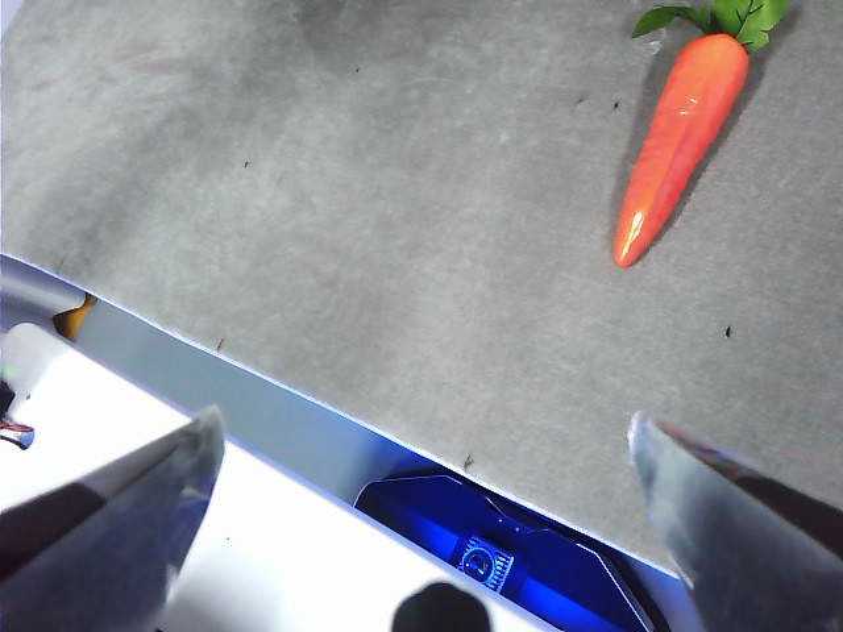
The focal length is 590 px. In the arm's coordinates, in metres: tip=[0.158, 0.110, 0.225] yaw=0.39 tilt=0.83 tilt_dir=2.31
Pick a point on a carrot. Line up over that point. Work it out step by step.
Carrot: pixel (706, 78)
Where the gripper would land: (569, 507)
Gap right in the picture ≈ 0.100 m
Gap up in the picture ≈ 0.219 m
Picture right, in the arm's axes = (cos(yaw), sin(yaw)) = (cos(0.39), sin(0.39)) = (0.925, 0.380)
Picture up, in the arm's axes = (-sin(yaw), cos(yaw)) = (-0.380, 0.925)
Move = gap right · picture right + gap up · picture up = 0.100 · (0.925, 0.380) + 0.219 · (-0.380, 0.925) = (0.009, 0.241) m
New position = tip + move = (0.158, 0.110) + (0.009, 0.241) = (0.167, 0.351) m
Length of the move = √(0.009² + 0.241²) = 0.241 m
Already lined up (within 0.02 m)? 0.241 ≥ 0.02, so no
